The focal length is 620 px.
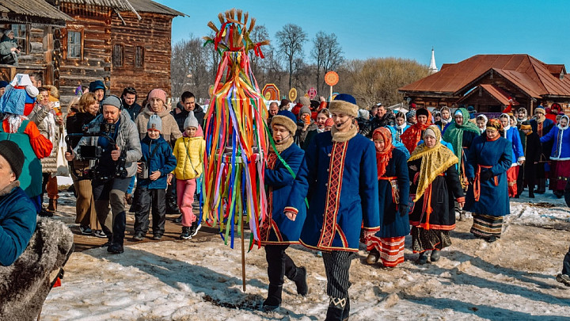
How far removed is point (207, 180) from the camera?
18.1ft

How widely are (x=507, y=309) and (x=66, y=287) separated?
12.9 ft

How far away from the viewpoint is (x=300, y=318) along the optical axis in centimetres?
505

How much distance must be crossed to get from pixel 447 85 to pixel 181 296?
35384mm

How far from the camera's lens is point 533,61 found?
39.7 meters

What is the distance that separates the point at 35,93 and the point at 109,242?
179cm

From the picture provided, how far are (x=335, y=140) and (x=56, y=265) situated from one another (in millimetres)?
2359

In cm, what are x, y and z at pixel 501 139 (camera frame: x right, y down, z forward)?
(296, -28, 843)

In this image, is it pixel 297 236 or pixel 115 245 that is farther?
pixel 115 245

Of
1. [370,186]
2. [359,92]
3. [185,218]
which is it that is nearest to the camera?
[370,186]

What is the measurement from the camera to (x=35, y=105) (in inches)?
312

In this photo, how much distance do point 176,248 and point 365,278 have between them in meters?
2.22

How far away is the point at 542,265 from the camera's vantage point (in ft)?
24.3

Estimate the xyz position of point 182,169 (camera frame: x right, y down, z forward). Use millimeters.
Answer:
(-1264, 107, 7613)

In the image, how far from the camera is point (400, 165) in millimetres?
6738

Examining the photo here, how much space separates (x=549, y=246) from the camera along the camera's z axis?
8.39 metres

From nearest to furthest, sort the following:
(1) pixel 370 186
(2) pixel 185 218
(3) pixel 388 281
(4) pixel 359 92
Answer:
(1) pixel 370 186 → (3) pixel 388 281 → (2) pixel 185 218 → (4) pixel 359 92

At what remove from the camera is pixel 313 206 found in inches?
195

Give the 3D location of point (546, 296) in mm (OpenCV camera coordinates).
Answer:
(2589, 1340, 6109)

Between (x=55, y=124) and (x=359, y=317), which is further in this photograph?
(x=55, y=124)

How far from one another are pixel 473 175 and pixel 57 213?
5.92 metres

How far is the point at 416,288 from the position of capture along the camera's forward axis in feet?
20.1

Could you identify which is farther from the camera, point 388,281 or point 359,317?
point 388,281
